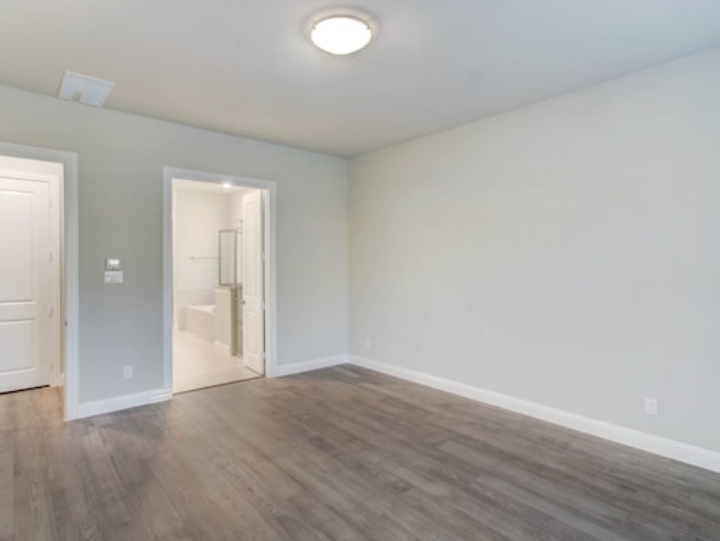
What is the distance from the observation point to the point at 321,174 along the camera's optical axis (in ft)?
18.0

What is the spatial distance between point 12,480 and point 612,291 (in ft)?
14.8

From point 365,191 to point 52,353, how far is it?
4.26m

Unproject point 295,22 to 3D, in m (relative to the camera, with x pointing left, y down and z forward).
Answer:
(0.39, -1.49, 2.43)

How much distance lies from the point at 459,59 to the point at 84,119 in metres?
3.28

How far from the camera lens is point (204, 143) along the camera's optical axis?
4378 mm

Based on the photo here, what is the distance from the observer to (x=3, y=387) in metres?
4.25

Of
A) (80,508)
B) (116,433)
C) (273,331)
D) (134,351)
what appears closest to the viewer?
(80,508)

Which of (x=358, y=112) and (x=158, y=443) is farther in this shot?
(x=358, y=112)

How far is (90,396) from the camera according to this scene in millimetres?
3649

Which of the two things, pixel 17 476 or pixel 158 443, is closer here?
pixel 17 476

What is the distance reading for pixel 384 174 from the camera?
528cm

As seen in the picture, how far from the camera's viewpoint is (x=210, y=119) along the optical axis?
4028 millimetres

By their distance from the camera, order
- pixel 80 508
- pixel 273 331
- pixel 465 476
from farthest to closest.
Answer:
pixel 273 331, pixel 465 476, pixel 80 508

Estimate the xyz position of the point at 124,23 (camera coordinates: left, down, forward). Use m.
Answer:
(1.42, -1.49, 2.37)

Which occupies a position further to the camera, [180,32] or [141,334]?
[141,334]

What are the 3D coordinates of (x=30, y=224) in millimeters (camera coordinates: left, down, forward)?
(3693, -512, 4378)

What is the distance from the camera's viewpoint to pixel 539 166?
3.81 meters

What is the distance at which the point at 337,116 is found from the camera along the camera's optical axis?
159 inches

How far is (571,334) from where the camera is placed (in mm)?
3642

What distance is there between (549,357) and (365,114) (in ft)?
9.26

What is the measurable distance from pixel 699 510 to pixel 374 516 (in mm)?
1875

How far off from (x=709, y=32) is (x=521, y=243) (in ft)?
6.22
